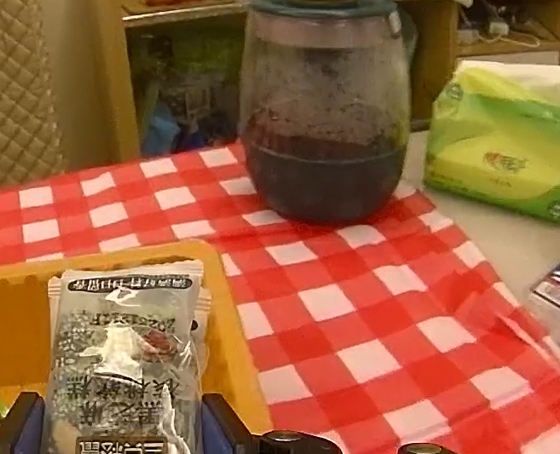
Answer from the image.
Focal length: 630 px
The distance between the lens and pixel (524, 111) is 0.475 m.
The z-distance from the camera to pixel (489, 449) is 0.296 m.
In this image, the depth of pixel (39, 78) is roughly 1.014 m.
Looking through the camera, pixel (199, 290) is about 0.159 m away.
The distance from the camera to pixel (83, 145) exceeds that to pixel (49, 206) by 0.804 m.
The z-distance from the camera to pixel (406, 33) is 1.148 m.
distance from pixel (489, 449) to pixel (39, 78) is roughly 0.955 m
